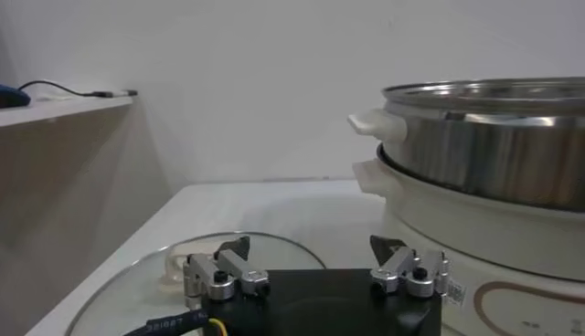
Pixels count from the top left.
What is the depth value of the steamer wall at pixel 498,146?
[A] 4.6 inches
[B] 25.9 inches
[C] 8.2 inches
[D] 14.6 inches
C

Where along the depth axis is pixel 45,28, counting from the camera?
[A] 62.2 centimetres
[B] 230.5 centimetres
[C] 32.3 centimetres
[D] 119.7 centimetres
A

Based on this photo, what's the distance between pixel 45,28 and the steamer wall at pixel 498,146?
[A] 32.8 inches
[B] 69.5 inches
A

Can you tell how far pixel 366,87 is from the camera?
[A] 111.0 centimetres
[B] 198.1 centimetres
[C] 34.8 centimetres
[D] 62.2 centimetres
D

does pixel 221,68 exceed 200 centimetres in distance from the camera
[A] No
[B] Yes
A

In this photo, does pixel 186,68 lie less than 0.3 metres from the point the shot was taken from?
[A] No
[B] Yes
A

